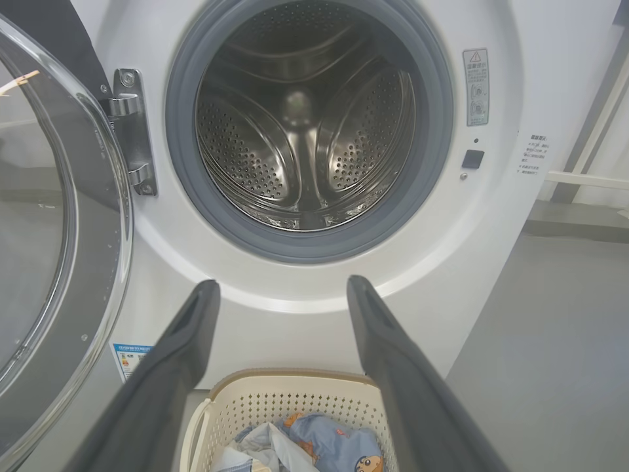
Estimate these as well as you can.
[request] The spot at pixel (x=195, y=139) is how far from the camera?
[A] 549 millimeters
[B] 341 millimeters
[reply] B
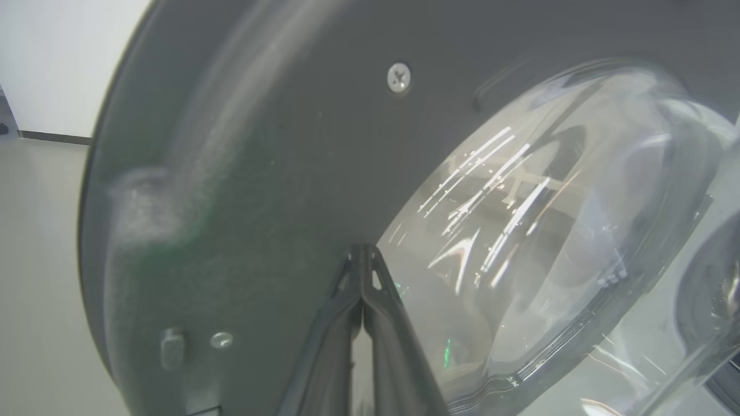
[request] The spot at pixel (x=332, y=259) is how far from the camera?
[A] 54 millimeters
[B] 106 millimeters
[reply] B
